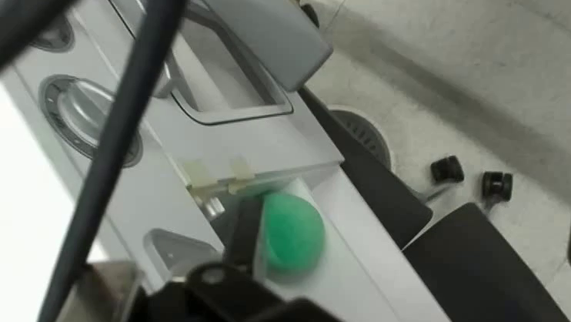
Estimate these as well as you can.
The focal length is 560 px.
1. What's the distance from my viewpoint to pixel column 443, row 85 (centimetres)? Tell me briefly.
Estimated at 105.4 cm.
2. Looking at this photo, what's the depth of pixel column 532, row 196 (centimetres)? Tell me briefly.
Estimated at 99.6 cm.
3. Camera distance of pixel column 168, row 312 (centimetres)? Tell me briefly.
The camera is 11.5 cm from pixel column 168, row 312.
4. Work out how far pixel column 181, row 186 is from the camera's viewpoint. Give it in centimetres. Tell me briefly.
Estimated at 31.6 cm.
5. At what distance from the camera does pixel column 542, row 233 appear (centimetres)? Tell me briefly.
Approximately 99.1 cm.
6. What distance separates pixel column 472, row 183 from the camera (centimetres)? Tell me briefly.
Close to 103.9 cm.
